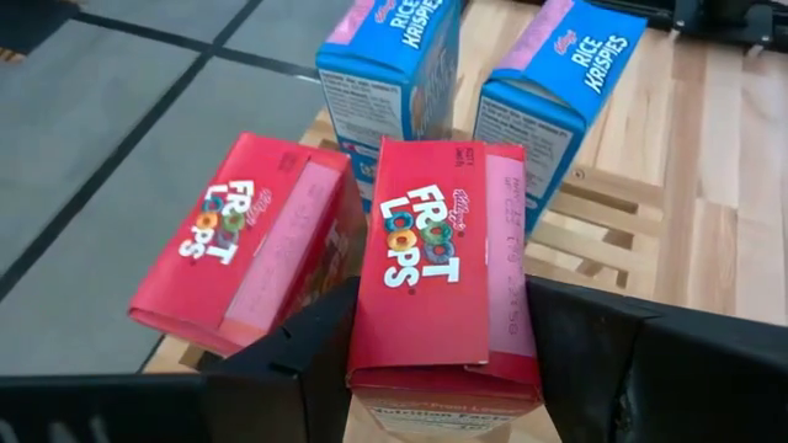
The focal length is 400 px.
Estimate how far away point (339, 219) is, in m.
0.135
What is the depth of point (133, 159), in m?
1.540
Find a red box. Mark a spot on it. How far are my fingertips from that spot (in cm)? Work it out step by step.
Where the fingertips would meet: pixel (435, 295), depth ≈ 11.0 cm
Red box: pixel (264, 246), depth ≈ 11.6 cm
Forward = object depth − fingertip depth = 11.6 − 11.0 = 0.6 cm
Right of the fingertips ≈ -4.9 cm
Down from the fingertips ≈ -1.3 cm
Straight-line distance = √(forward² + right² + down²) = √(0.6² + (-4.9)² + (-1.3)²) = 5.1 cm
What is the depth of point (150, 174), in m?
1.503
